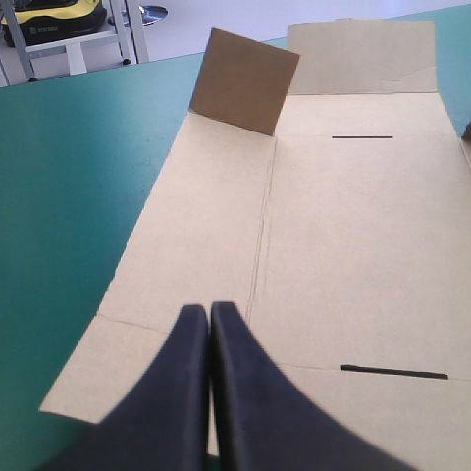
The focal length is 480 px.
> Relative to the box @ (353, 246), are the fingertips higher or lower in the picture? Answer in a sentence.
The fingertips are lower in the picture.
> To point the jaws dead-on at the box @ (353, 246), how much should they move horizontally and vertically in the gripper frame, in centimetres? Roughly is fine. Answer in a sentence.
Go 11 cm right and 7 cm down.
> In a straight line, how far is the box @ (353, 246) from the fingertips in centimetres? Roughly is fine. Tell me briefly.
About 24 cm straight-line.
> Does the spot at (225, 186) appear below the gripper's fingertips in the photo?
No.
